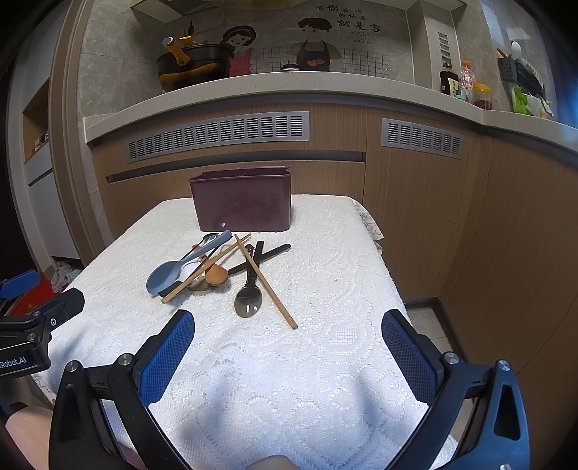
The depth of the blue spoon seen at <173, 271> is 28.0 cm.
The distance between the camera and the brown wooden spoon seen at <216, 276> comes out to 26.5 cm.
The table seen at <343, 253> has a depth from the camera of 33.4 cm.
Taking depth into account, the brown wooden spoon seen at <216, 276> and the black handle seen at <249, 294> are 4.8 cm apart.
As far as I can tell, the spot at pixel <391, 367> is 16.6 cm from the camera.
For the maroon holder box seen at <242, 202> versus the spot at pixel <419, 362>, the deeper object is the maroon holder box seen at <242, 202>.
